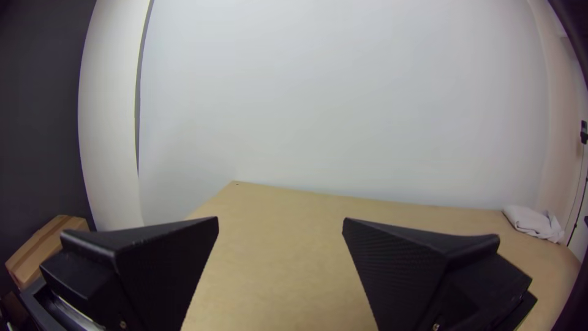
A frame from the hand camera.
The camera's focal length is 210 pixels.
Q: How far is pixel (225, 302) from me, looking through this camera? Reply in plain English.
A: Depth: 8.0 in.
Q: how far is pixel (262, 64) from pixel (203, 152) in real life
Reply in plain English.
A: My estimate is 11.9 in.
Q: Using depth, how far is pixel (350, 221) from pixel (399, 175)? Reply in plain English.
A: Roughly 20.8 in.
